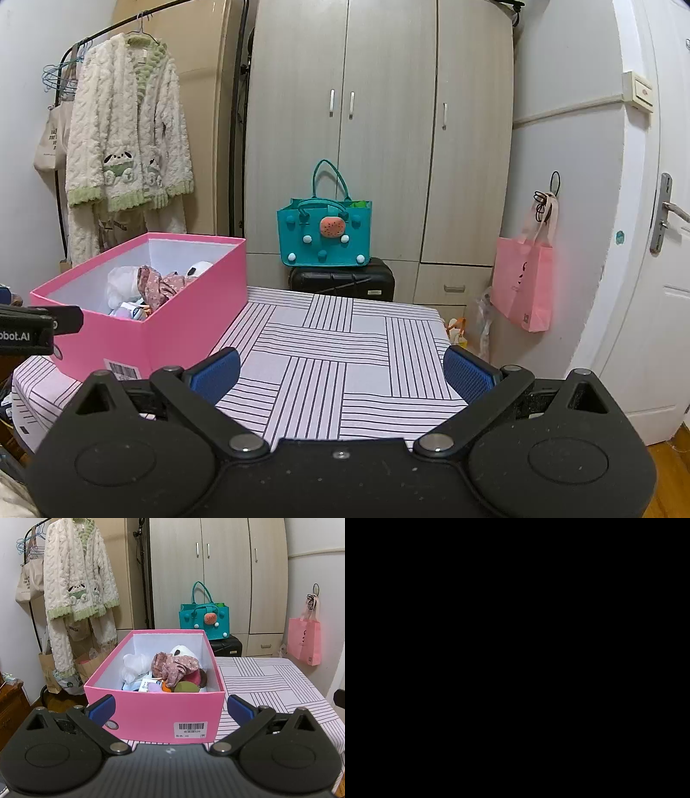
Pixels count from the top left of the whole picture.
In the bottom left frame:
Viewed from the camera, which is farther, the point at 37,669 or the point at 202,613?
the point at 37,669

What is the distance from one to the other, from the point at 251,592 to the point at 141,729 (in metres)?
1.17

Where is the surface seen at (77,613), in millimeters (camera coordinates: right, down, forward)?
(-488, -230, 795)

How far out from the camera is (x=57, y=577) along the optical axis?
0.63m

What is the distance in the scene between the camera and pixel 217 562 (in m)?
0.99

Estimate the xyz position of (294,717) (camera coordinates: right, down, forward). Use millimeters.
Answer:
(59, 29, 66)

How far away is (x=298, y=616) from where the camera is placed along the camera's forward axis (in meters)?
1.00

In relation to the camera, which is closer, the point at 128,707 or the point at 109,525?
the point at 128,707

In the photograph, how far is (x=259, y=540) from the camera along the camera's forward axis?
0.91 m

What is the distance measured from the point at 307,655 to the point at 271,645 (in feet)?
1.42

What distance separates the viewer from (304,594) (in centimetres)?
89.3

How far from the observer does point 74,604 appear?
2.524ft

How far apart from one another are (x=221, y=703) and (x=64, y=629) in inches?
34.08

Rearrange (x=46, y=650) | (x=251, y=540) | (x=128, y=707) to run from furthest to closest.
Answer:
1. (x=46, y=650)
2. (x=251, y=540)
3. (x=128, y=707)

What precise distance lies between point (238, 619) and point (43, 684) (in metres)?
1.63

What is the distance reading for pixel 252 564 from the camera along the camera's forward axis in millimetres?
990

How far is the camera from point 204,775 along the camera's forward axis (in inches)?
1.73
